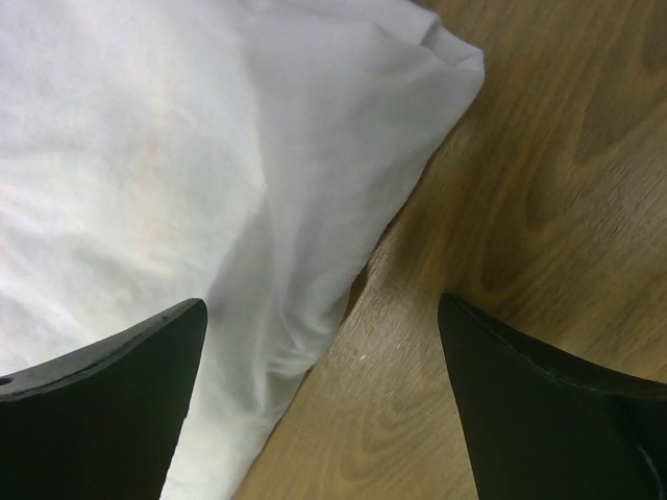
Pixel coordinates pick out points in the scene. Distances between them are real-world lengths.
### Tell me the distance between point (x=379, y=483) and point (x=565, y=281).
Around 12.5 centimetres

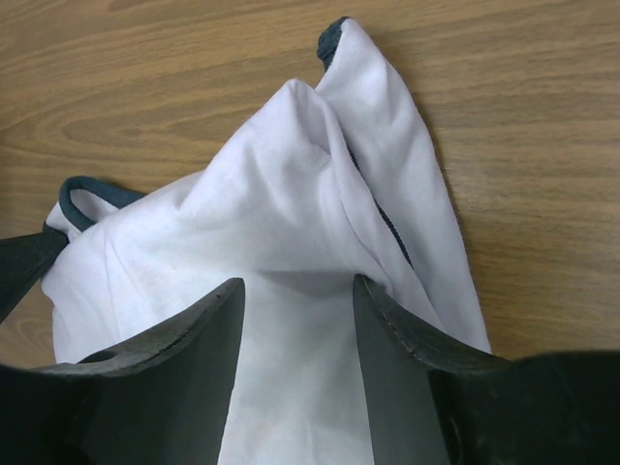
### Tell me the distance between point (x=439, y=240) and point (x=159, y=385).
Around 10.4 centimetres

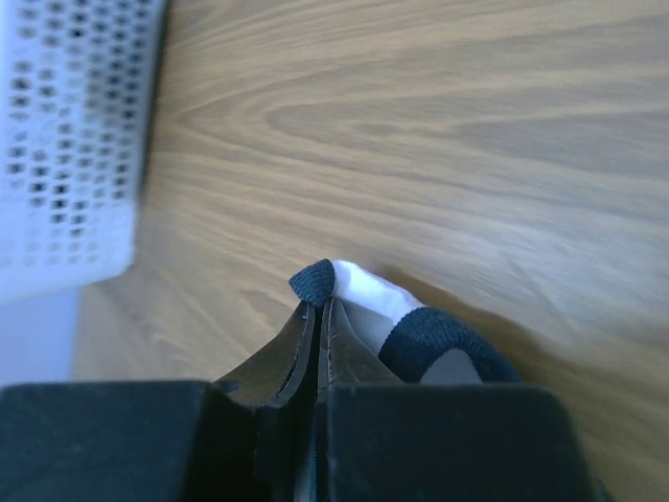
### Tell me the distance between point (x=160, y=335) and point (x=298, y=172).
Around 18.7 centimetres

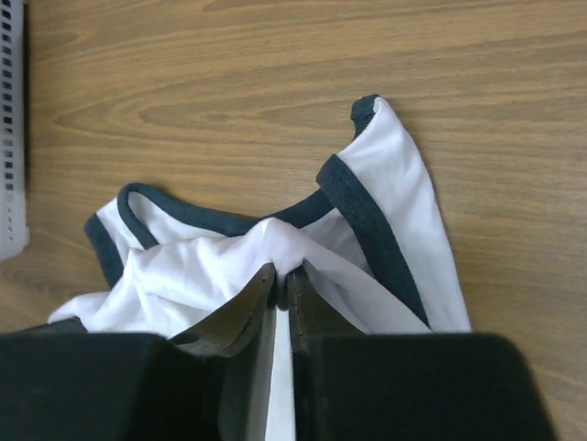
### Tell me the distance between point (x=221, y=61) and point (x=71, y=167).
Around 19.0 centimetres

